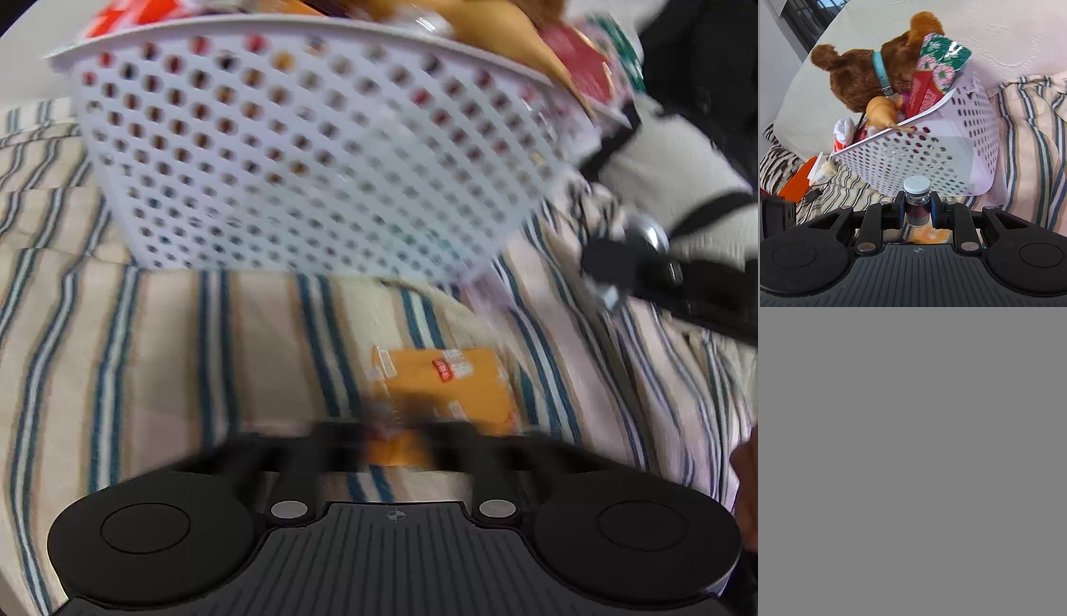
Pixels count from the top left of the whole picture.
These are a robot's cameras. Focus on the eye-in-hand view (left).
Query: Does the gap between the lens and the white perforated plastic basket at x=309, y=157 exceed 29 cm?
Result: No
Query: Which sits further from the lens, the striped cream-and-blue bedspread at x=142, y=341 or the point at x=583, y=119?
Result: The striped cream-and-blue bedspread at x=142, y=341, by depth.
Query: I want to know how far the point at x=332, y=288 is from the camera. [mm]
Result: Its depth is about 209 mm.
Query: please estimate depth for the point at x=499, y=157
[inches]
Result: That's 5.9 in.
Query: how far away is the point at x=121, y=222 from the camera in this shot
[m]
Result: It's about 0.149 m away.
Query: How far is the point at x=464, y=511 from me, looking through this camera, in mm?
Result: 60 mm, roughly.
